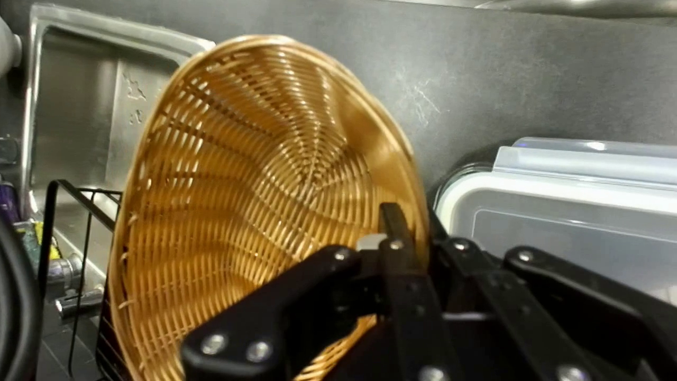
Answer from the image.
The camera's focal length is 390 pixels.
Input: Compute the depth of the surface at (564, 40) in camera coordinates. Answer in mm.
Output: 256
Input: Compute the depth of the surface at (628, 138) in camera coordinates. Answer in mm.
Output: 241
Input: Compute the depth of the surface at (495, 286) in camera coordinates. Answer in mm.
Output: 99
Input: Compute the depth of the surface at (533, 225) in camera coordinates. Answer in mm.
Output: 222
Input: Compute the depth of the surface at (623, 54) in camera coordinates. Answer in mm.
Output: 239
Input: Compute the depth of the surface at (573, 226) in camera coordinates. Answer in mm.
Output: 211
